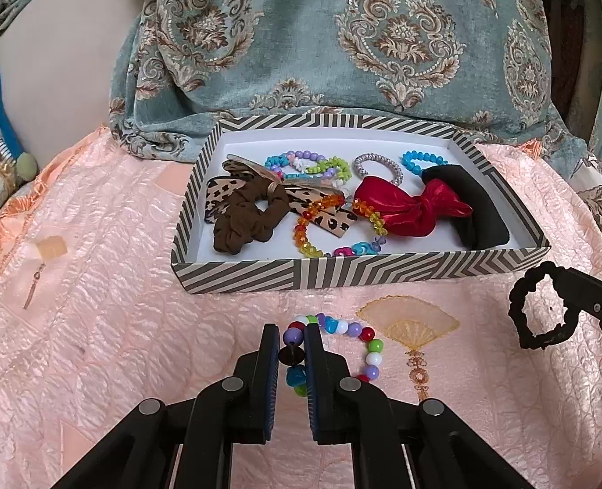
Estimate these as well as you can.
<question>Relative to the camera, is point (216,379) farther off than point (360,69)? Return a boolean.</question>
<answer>false</answer>
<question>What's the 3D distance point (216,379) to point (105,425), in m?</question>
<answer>approx 0.083m</answer>
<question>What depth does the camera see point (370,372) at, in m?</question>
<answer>Looks like 0.142m.</answer>
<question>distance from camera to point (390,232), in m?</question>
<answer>That's 0.221m.</answer>
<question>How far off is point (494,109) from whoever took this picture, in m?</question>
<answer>Approximately 0.342m.</answer>
